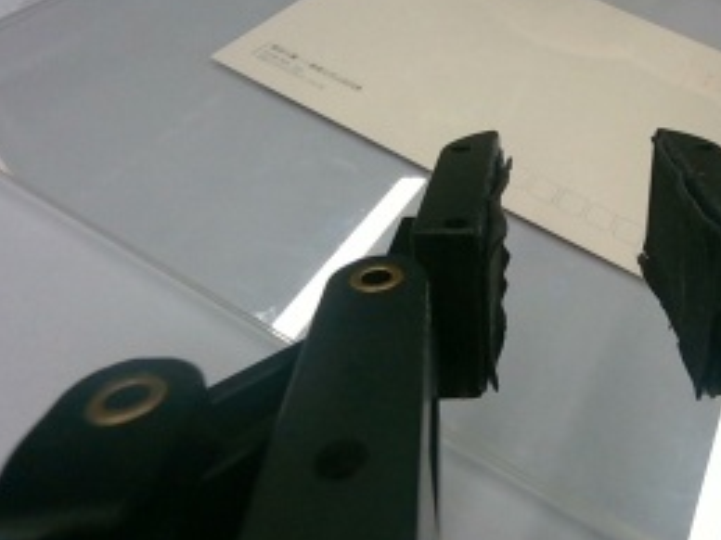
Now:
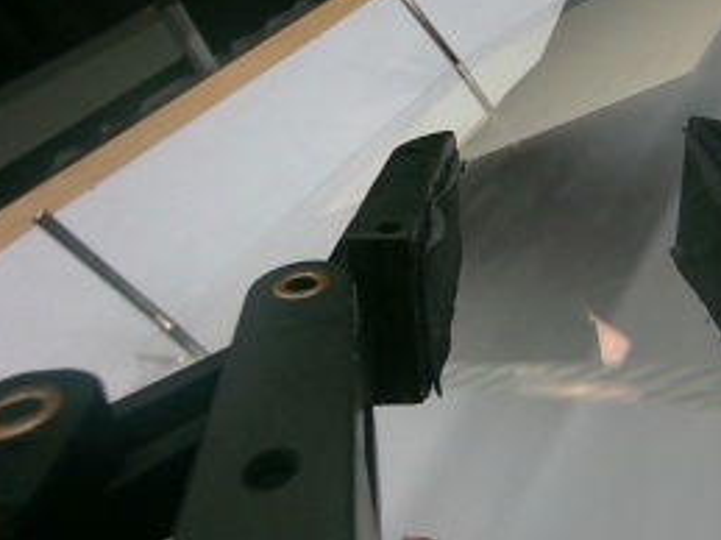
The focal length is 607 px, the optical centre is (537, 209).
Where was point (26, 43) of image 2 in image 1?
out of view
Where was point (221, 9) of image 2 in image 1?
out of view
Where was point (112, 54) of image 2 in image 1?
out of view
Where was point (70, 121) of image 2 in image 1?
out of view
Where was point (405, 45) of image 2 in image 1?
out of view
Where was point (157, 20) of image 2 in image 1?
out of view
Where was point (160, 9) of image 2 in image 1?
out of view
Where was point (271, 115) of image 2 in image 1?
out of view
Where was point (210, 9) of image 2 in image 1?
out of view
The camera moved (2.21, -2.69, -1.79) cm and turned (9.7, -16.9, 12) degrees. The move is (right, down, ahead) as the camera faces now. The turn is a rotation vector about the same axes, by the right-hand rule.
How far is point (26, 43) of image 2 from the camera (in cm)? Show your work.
In image 1: out of view, so can't triangulate
Depth ≈ 148.6 cm
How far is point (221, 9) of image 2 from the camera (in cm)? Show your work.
In image 1: out of view, so can't triangulate
Depth ≈ 213.2 cm
